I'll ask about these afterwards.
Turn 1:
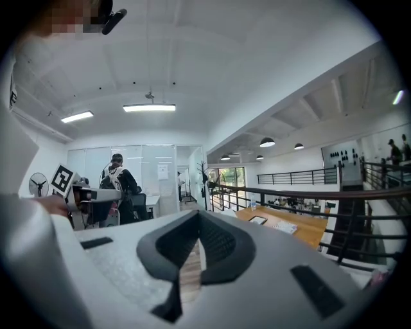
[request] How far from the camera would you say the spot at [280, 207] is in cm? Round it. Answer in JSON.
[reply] {"result_cm": 105}
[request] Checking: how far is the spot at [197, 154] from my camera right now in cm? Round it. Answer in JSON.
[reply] {"result_cm": 373}
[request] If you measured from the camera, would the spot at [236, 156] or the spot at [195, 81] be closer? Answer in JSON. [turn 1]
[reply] {"result": "spot at [195, 81]"}
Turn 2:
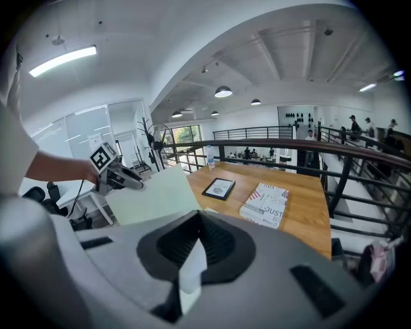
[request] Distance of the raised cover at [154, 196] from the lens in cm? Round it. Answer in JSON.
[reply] {"result_cm": 30}
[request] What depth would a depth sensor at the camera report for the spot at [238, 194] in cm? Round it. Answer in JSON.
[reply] {"result_cm": 53}
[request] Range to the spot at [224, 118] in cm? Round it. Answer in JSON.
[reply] {"result_cm": 662}
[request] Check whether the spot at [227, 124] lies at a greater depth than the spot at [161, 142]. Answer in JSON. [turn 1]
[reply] {"result": false}
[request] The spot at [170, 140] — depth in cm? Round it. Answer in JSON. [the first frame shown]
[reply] {"result_cm": 307}
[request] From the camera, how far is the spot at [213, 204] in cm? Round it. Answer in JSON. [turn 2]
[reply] {"result_cm": 50}
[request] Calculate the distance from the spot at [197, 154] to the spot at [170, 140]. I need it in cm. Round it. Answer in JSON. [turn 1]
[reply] {"result_cm": 119}
